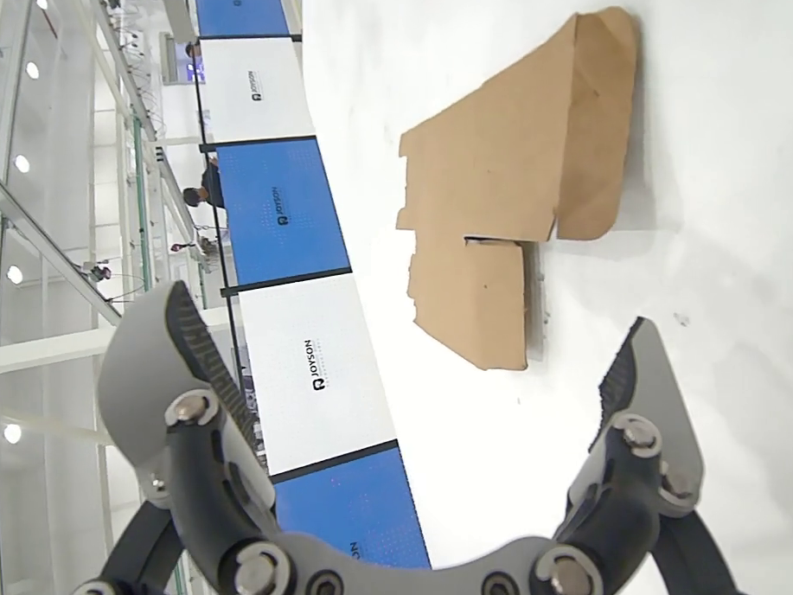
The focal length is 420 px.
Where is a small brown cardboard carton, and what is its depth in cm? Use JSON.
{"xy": [527, 155], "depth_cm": 17.0}
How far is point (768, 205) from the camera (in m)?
0.110
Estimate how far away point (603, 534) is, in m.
0.068
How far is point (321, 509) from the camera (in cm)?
257.3
